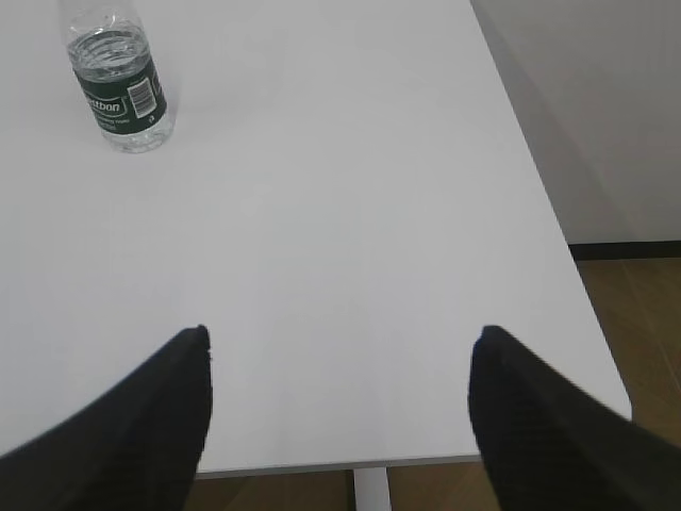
the surface at column 395, row 141 vs the surface at column 343, row 449 depth delta	6.6 inches
measured depth of the surface at column 505, row 382	3.9 inches
est. distance the surface at column 216, row 25 to the surface at column 416, row 186	12.3 inches
the surface at column 129, row 323 depth value	14.3 inches
camera-to-surface at column 666, row 366 distance	46.5 inches
larger camera distance the surface at column 216, row 25 or the surface at column 416, row 186	the surface at column 216, row 25
